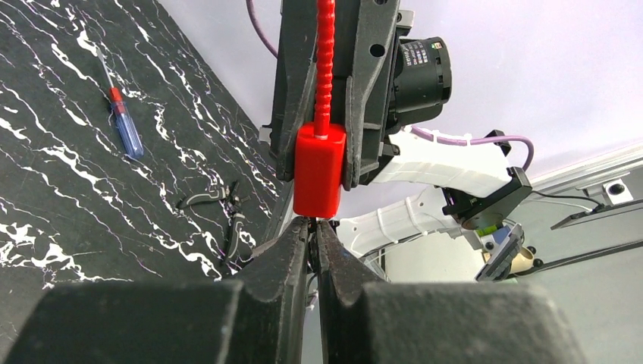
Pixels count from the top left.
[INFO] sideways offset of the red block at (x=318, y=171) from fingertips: Right: 0.4 centimetres.
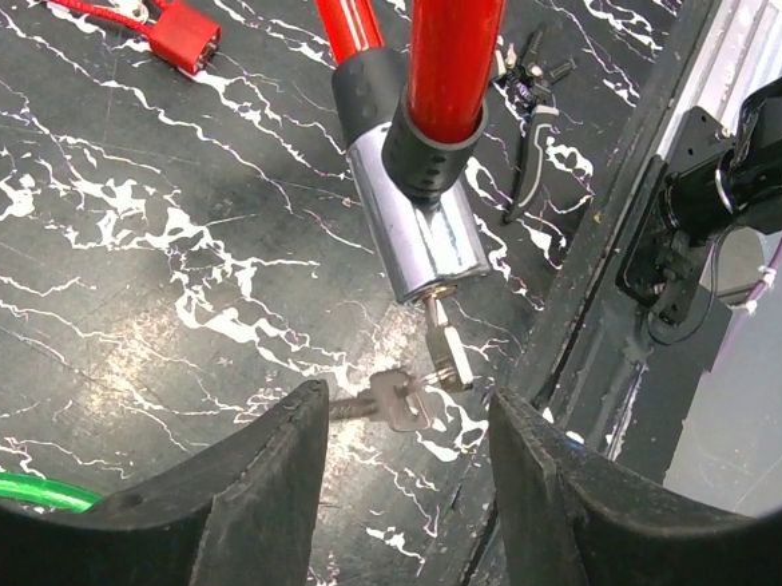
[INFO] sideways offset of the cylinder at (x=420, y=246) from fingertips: Right: 0.4 centimetres.
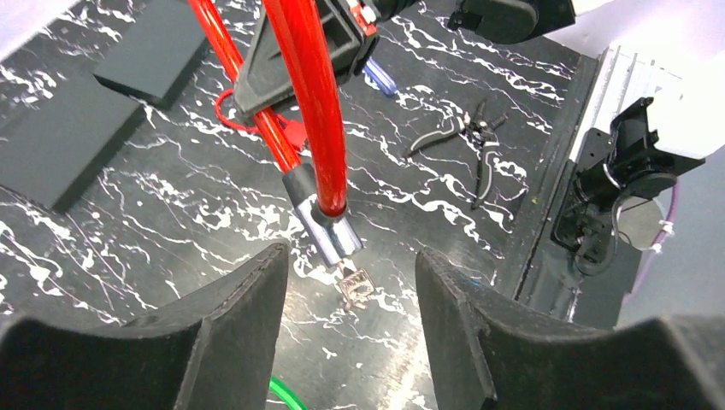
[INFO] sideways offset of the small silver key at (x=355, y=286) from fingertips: Right: 0.2 centimetres.
